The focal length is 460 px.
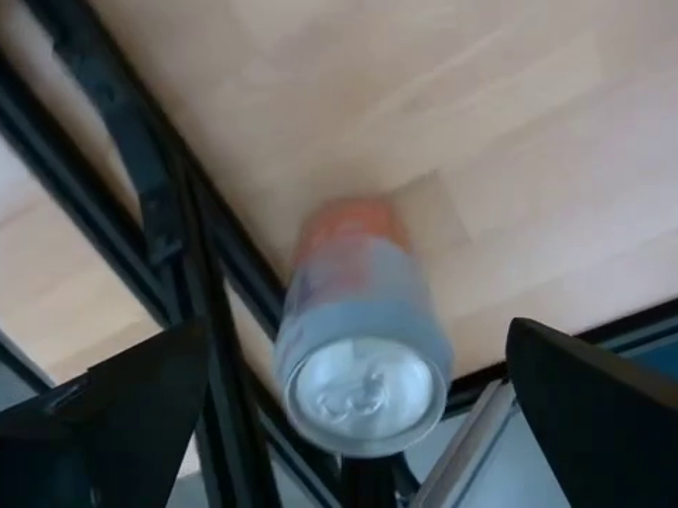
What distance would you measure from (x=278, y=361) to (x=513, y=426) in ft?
0.61

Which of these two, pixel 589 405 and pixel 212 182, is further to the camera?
pixel 212 182

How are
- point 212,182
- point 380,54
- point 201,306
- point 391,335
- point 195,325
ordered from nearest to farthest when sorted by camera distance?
point 195,325, point 391,335, point 201,306, point 380,54, point 212,182

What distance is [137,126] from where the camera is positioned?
0.691 feet

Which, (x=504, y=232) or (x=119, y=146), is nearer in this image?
(x=119, y=146)

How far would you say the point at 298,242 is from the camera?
10.69 inches

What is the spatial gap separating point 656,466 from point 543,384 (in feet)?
0.08

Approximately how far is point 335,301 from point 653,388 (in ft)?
0.35

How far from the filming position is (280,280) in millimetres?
283

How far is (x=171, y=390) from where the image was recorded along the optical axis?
0.271 ft

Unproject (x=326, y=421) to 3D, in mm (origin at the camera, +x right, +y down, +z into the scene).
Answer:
(-5, 63, 170)

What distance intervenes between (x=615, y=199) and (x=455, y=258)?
9.1cm

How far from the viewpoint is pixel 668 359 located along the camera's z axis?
301mm

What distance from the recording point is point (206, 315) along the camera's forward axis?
193 millimetres

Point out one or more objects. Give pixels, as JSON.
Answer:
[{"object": "orange band", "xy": [352, 222]}]

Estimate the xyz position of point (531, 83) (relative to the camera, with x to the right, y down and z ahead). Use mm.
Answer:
(96, -85, 237)

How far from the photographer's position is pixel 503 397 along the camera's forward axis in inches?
11.93

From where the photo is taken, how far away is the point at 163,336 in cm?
8.9
